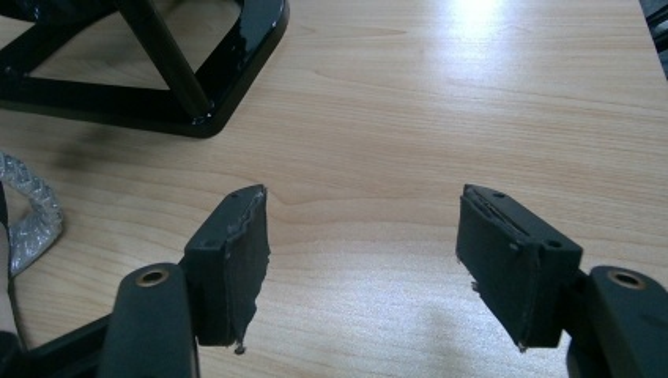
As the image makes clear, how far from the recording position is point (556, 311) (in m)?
0.069

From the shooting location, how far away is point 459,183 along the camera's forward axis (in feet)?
0.594

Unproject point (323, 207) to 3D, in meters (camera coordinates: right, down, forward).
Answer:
(-0.005, 0.010, 0.184)

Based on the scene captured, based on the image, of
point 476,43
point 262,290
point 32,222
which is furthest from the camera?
point 476,43

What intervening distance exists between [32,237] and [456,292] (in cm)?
22.8

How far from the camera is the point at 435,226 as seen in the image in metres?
0.169

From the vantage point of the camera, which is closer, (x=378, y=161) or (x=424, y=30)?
(x=378, y=161)

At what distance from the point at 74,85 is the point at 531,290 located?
330mm

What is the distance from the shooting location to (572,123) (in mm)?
192

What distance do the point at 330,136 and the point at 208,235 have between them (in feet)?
0.485

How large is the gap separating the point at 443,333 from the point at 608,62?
204 mm

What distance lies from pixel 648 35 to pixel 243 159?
0.274 metres

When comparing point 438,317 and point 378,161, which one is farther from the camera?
point 378,161

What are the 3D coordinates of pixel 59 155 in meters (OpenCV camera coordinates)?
(-0.193, -0.023, 0.239)

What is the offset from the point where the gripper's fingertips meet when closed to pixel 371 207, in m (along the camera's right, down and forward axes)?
(0.011, 0.003, 0.068)

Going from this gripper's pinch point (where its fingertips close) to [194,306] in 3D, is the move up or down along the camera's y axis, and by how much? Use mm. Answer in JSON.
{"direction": "down", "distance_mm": 18}

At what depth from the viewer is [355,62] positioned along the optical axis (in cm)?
25.0

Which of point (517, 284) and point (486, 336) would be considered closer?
point (517, 284)

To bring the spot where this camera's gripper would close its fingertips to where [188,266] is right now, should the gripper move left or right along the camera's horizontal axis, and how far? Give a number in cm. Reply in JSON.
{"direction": "left", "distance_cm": 3.8}

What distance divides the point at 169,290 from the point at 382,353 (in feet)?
0.345

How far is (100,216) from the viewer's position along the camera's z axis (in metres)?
0.202

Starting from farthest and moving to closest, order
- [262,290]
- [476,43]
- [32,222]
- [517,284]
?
[476,43]
[32,222]
[262,290]
[517,284]

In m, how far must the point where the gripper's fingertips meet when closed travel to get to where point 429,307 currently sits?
0.066

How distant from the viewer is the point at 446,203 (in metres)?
0.175

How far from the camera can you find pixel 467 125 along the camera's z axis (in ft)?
0.664

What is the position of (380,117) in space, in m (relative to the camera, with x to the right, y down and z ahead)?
(0.030, -0.045, 0.216)

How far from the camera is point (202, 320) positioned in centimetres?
7.1
